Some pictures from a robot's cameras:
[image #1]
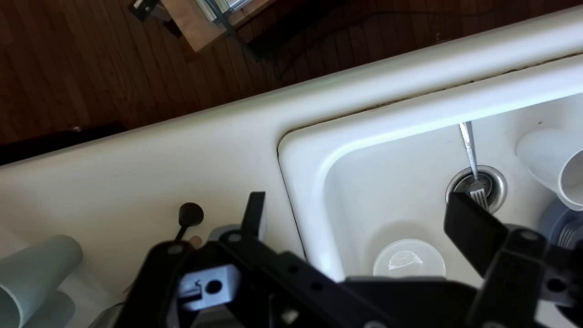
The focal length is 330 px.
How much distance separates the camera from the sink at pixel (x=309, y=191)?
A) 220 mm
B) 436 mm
B

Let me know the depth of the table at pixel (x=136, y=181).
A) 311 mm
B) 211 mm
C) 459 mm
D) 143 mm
C

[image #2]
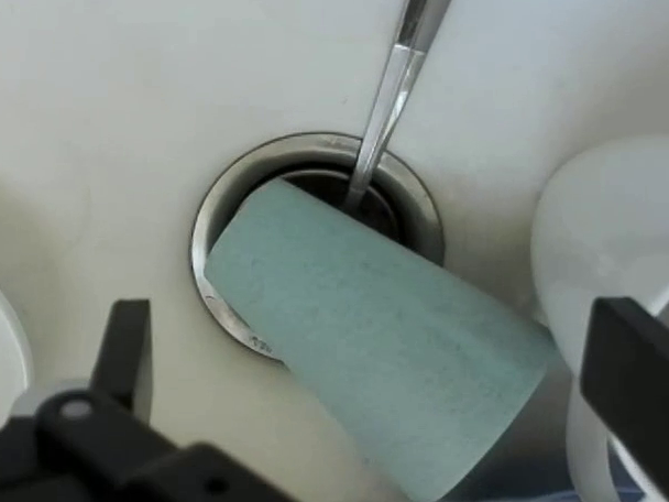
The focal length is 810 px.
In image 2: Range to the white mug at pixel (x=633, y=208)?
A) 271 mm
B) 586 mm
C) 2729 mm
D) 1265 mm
A

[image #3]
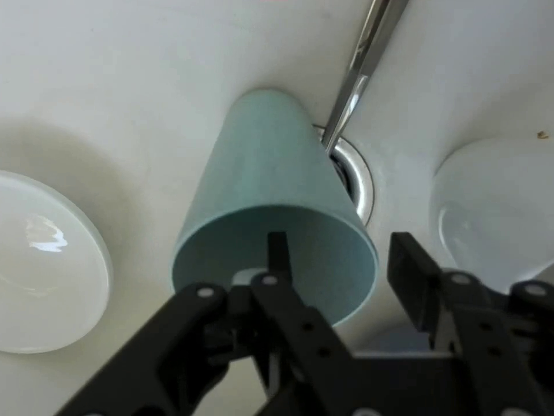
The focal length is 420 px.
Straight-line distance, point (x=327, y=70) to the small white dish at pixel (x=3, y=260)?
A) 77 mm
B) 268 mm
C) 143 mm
B

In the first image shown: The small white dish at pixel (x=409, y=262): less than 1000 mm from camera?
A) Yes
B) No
A

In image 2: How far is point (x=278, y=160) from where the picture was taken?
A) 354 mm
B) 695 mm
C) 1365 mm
A

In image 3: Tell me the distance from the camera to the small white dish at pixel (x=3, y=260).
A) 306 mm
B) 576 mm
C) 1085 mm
A

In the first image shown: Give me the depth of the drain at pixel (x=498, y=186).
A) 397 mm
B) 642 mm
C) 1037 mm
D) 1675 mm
B

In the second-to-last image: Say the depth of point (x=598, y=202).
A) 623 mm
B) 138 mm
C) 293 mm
C

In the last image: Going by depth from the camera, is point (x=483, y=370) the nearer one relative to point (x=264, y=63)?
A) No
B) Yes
B

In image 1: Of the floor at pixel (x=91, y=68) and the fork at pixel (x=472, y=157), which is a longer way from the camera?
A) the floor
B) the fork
A

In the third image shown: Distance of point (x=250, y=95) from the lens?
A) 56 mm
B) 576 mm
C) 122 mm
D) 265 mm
D

